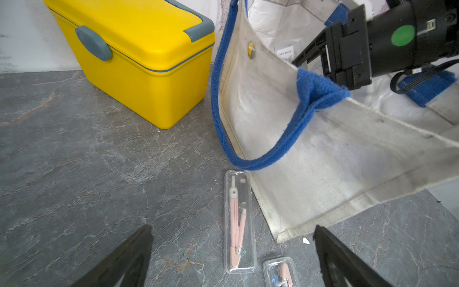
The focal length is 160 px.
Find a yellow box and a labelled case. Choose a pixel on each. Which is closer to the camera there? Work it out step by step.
Yellow box: at (149, 41), depth ≈ 19.8 cm
Labelled case: at (239, 248), depth ≈ 23.0 cm
Compare the depths: 19.8 < 23.0
Closer to the camera: yellow box
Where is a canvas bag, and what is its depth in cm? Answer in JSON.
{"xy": [361, 158], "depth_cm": 12.8}
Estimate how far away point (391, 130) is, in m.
0.098
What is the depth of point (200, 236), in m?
0.232
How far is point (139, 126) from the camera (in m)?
0.302
